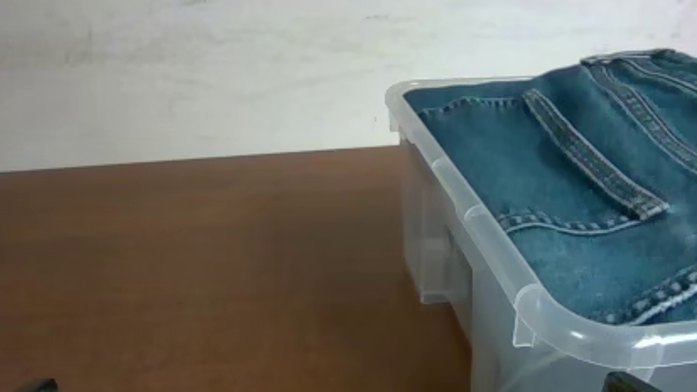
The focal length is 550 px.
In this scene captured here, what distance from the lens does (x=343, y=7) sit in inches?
22.95

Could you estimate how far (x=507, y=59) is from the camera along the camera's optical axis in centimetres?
63.9

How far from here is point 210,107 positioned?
607mm

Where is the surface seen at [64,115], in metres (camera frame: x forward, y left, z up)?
(0.587, 0.307, 0.087)

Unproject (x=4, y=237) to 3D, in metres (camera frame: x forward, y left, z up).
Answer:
(0.475, 0.306, -0.037)

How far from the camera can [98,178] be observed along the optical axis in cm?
58.0

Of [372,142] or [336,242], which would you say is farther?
[372,142]

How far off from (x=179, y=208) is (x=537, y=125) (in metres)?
0.335

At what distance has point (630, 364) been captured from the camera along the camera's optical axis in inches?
6.76

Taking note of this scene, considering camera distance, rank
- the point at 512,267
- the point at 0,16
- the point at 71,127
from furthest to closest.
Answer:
the point at 71,127
the point at 0,16
the point at 512,267

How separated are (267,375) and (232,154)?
13.80 inches

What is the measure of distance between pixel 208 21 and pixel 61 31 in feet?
0.481

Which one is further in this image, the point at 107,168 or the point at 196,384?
the point at 107,168

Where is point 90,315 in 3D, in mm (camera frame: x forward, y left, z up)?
(384, 185, -85)

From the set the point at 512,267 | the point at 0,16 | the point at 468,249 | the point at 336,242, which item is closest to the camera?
the point at 512,267

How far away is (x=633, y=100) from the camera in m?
0.335

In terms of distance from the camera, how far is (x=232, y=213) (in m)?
0.513

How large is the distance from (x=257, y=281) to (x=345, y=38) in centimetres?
30.2

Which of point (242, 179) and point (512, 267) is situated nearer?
point (512, 267)

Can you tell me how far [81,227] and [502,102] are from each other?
1.233ft

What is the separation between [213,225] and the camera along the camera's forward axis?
1.620 feet

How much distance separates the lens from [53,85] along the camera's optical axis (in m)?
0.570

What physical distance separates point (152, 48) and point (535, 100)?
0.395 meters
